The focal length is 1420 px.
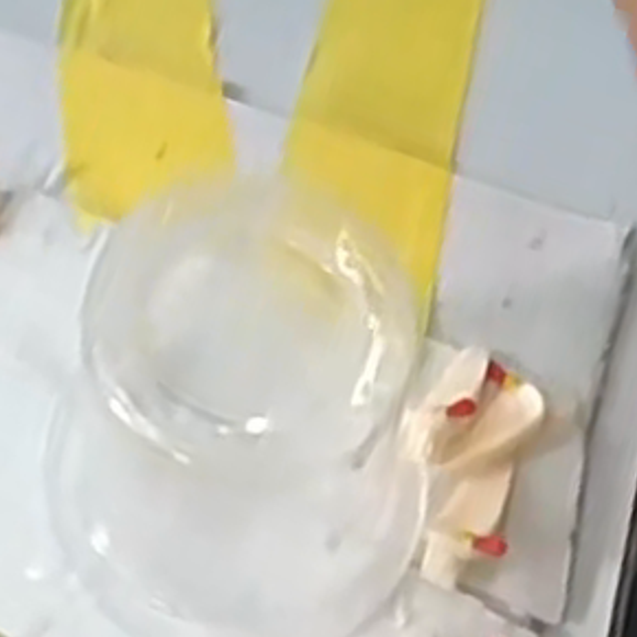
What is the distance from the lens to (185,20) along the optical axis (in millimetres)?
181

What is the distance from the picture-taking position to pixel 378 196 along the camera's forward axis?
168mm

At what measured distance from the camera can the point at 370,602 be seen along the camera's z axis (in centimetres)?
14.4

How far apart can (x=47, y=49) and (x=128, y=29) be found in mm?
11

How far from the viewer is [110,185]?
0.165 m

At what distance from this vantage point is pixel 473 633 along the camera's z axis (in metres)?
0.144

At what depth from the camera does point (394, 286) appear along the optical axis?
12.1 centimetres

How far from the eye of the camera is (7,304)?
15.5cm

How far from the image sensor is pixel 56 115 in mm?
171

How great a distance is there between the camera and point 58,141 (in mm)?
169

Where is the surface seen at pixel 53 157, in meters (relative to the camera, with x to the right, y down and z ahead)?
(-0.032, -0.019, 0.167)

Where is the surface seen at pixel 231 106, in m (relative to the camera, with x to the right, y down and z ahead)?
(-0.011, -0.026, 0.173)

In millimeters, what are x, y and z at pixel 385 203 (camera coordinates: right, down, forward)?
(8, -14, 168)
